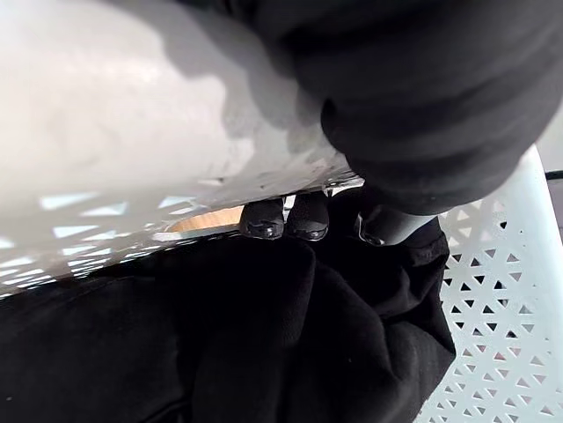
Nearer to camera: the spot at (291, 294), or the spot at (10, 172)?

the spot at (10, 172)

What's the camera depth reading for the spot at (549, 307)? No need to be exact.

13 cm

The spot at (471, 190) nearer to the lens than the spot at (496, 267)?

yes

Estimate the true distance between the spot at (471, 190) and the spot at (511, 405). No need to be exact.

17 cm

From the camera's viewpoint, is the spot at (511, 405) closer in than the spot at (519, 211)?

no

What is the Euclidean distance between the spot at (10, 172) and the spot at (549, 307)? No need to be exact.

20 cm

